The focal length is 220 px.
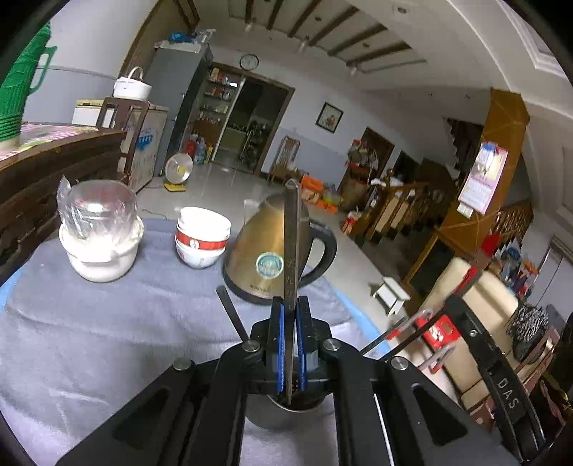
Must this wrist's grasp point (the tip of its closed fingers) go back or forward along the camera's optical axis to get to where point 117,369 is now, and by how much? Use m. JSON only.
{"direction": "forward", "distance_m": 0.065}

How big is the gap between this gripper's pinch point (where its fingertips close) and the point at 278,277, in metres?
0.284

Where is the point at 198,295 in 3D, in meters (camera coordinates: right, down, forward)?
(-0.166, 0.095, 0.391)

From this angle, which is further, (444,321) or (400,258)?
(400,258)

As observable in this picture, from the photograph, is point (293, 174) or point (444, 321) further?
point (293, 174)

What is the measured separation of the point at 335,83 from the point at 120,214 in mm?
4856

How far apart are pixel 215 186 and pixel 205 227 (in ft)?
8.872

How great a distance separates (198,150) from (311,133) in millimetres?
2278

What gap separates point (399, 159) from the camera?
15.514ft

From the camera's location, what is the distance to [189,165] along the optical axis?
2.168 metres

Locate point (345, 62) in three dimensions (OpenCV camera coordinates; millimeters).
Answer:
(1048, -3208, 2750)

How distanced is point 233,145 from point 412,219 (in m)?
3.855

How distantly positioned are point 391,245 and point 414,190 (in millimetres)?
948

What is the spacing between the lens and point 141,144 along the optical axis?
4.801 feet

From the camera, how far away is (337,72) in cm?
330.5

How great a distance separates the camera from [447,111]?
8.789 feet

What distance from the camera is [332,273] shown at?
6.659 ft

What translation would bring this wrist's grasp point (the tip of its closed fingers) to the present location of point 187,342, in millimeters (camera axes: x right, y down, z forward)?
(-152, 115, 165)

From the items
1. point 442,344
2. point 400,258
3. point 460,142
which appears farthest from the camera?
point 460,142

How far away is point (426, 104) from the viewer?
9.673 ft

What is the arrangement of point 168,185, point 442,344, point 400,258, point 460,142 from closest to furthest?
point 442,344 → point 168,185 → point 400,258 → point 460,142

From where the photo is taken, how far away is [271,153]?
419.9 centimetres

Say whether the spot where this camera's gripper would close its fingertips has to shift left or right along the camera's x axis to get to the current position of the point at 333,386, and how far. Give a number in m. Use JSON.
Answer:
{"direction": "right", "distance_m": 0.018}

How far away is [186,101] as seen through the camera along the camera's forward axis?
203.6cm

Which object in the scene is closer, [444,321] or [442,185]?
[444,321]

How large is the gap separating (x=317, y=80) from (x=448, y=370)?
195.36 inches

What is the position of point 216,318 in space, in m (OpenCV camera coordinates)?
(-0.123, 0.129, 0.364)
